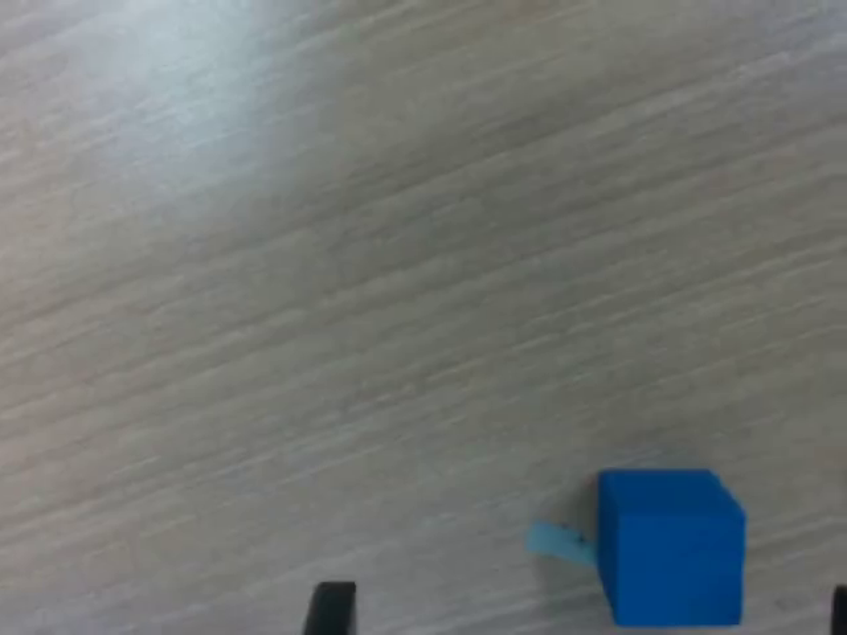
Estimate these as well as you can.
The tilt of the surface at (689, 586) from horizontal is 4°.
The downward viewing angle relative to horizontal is 79°.
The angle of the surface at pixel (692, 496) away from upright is 1°.
